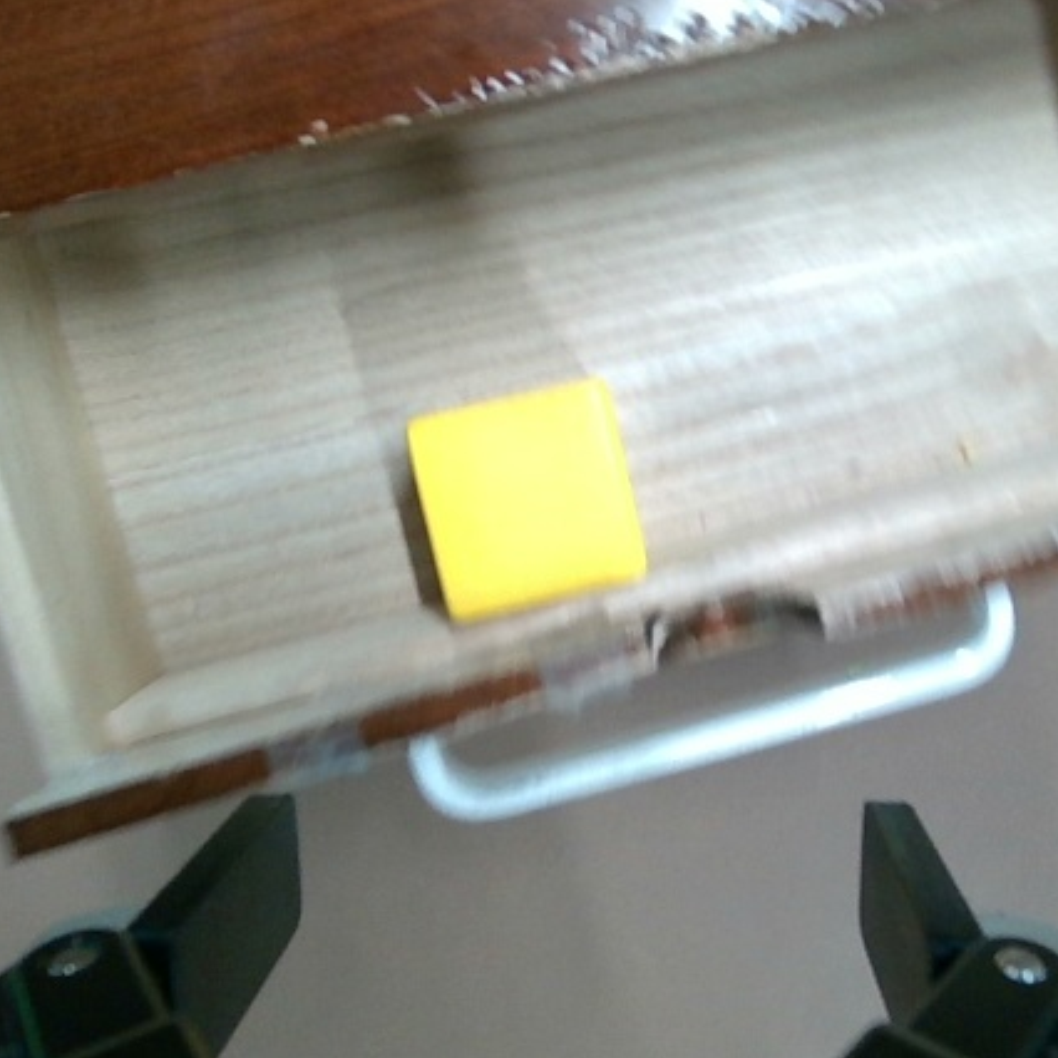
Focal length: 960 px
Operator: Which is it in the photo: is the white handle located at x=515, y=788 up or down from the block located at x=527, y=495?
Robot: Down
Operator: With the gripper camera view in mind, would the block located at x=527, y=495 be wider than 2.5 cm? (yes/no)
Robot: Yes
